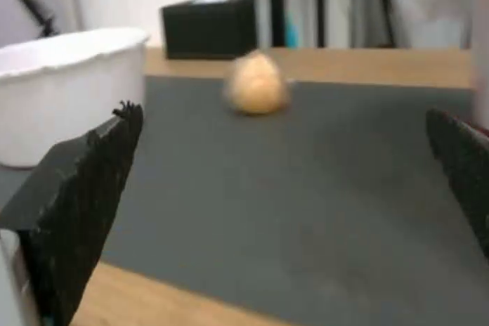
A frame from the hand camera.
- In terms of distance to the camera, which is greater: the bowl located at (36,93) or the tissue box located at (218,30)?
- The tissue box.
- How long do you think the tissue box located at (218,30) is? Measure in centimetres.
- Somewhere around 22.3 cm.
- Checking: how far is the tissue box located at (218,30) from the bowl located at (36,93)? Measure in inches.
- Roughly 17.7 in in a straight line.
